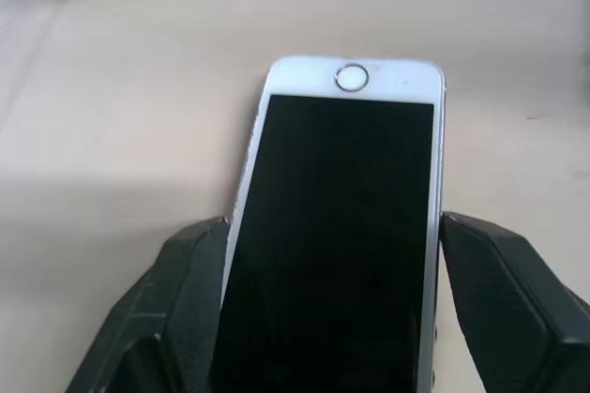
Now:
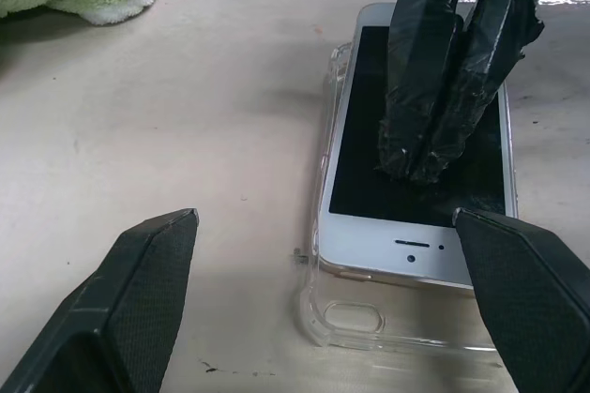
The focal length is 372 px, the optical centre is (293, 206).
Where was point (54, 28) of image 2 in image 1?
out of view
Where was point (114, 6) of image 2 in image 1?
out of view
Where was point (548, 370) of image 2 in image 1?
on the gripper
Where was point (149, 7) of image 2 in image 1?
out of view
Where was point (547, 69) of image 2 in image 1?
out of view
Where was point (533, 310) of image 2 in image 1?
on the gripper
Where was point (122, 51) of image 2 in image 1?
out of view
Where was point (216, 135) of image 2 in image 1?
out of view
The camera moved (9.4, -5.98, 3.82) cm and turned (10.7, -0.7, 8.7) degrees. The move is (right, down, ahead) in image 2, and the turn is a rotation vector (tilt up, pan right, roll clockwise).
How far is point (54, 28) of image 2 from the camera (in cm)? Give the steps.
Same point in image 1: out of view, so can't triangulate
Depth ≈ 19.4 cm
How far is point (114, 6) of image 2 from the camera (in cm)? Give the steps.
Same point in image 1: out of view, so can't triangulate
Depth ≈ 18.5 cm
